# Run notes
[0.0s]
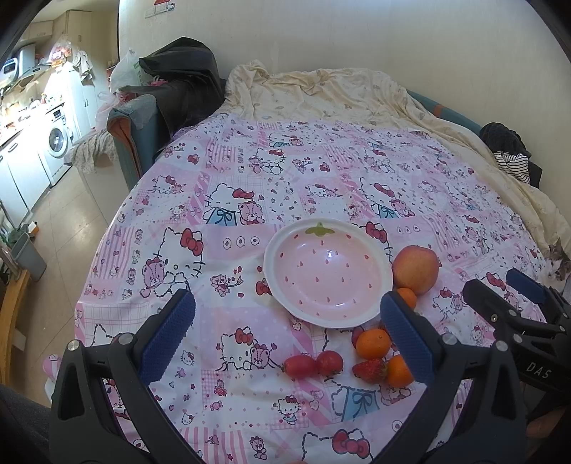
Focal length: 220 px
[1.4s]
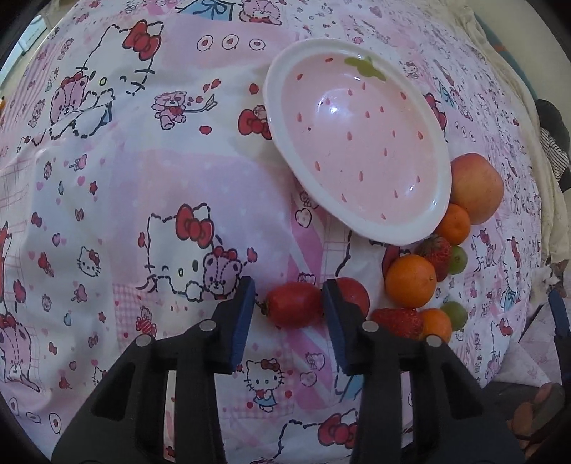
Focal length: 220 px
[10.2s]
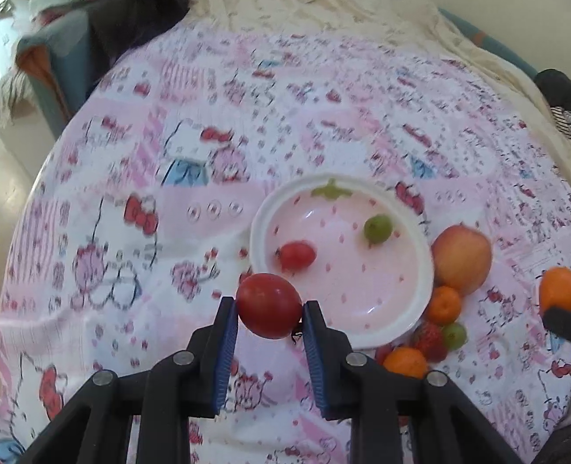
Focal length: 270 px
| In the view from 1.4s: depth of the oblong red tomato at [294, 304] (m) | 0.111 |
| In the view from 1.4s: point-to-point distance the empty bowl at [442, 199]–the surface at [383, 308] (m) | 0.118 |
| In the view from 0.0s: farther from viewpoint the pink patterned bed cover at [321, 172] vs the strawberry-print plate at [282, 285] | pink patterned bed cover |
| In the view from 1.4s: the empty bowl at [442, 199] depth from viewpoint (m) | 0.171 |
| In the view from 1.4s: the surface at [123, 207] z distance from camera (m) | 0.098 |
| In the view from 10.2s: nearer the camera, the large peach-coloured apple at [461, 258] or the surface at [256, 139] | large peach-coloured apple at [461, 258] |
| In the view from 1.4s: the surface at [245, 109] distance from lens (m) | 0.137 |
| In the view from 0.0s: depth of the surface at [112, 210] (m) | 0.694 |
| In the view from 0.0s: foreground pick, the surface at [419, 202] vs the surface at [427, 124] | surface at [419, 202] |
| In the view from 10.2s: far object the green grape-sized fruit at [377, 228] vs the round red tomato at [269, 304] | green grape-sized fruit |
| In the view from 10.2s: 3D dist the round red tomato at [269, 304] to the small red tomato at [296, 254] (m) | 0.143 |
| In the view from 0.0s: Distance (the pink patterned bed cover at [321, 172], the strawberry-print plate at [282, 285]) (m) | 0.328 |
